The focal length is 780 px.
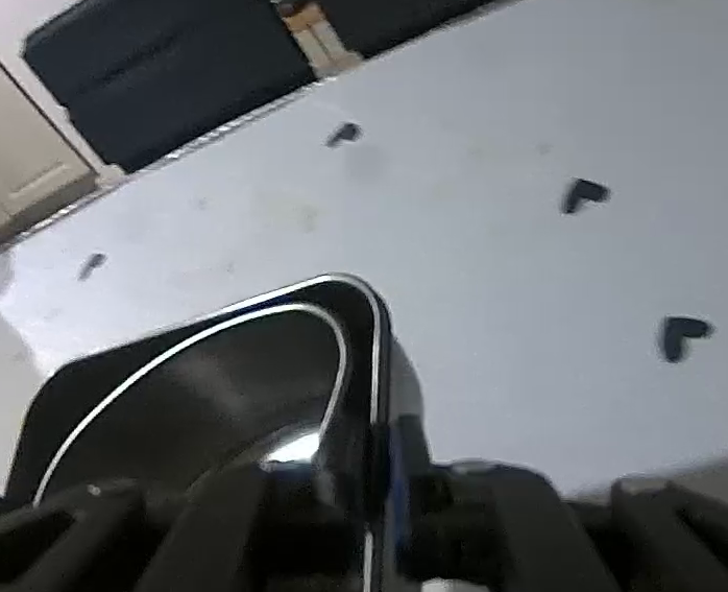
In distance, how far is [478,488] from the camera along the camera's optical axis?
0.315ft

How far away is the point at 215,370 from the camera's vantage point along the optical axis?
0.201 meters

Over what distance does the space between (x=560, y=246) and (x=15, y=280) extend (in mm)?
614

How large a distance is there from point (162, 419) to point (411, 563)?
0.128m

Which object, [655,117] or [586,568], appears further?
[655,117]

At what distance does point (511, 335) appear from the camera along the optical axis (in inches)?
16.25

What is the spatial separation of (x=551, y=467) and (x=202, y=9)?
2.773ft

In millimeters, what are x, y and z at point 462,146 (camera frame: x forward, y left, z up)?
(538, -69, 105)

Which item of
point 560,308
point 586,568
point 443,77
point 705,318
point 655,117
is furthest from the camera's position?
point 443,77

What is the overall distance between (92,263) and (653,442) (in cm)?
55.8

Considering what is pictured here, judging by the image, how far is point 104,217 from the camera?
769mm

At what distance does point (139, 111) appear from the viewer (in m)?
1.110

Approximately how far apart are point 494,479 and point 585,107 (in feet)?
1.468

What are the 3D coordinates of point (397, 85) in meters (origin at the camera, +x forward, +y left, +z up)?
(0.633, -0.028, 0.176)

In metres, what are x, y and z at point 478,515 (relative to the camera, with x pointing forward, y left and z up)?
(0.093, -0.014, -0.027)

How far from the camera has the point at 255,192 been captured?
0.641 meters

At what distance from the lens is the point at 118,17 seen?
99.7 centimetres

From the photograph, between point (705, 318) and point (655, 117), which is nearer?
point (705, 318)

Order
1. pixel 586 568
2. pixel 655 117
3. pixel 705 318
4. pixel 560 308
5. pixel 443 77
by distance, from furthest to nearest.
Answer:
pixel 443 77 → pixel 655 117 → pixel 560 308 → pixel 705 318 → pixel 586 568

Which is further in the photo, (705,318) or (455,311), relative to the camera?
(455,311)

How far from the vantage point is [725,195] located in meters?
0.391

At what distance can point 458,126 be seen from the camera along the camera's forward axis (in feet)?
1.819

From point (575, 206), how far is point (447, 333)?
10.8 cm
